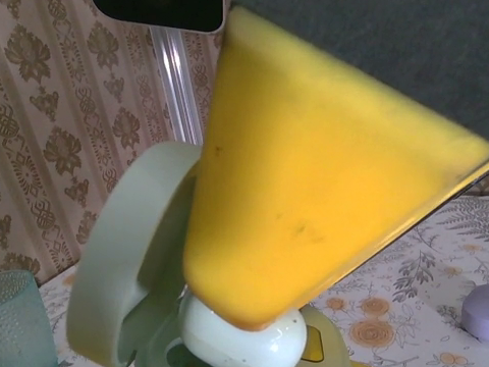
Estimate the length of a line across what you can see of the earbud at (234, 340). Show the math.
True span ≈ 1.9 cm
Endpoints: (180, 331), (301, 352)
Apparent span = √((301 - 180)² + (352 - 331)²) = 123 px
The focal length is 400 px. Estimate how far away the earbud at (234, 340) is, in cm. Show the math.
Depth = focal length × true span / apparent span = 400 × 1.9 / 123 = 6.2 cm
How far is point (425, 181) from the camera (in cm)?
4.2
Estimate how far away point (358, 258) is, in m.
0.049
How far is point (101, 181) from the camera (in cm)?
66.4
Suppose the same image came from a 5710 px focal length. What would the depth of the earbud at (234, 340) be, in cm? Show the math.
Depth = focal length × true span / apparent span = 5710 × 1.9 / 123 = 88.2 cm
